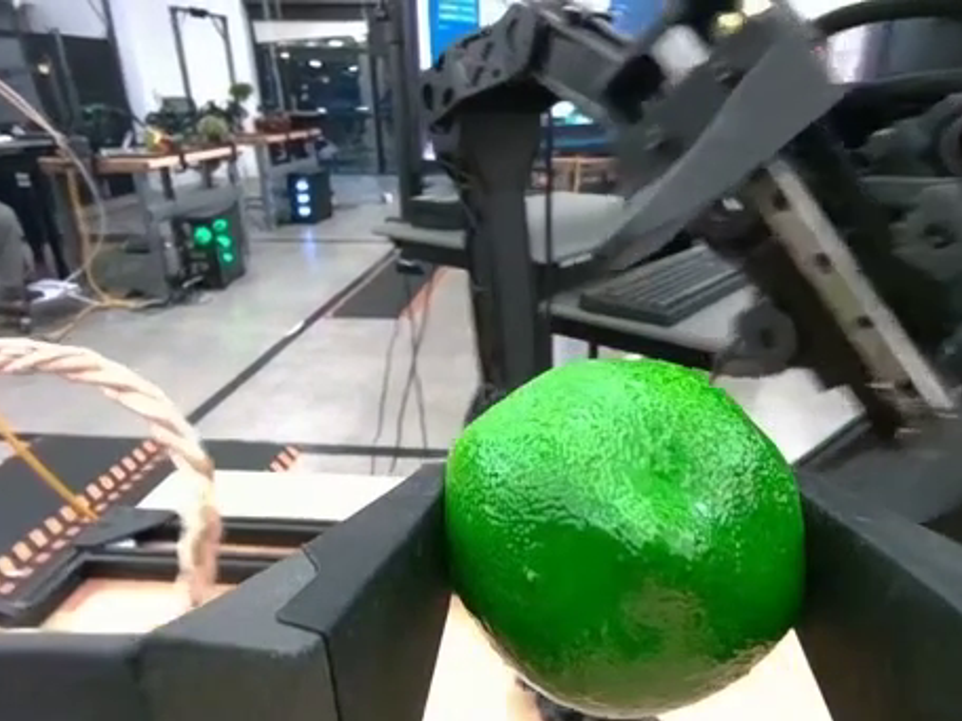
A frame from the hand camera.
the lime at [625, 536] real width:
4 cm
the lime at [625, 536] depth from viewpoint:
8 cm
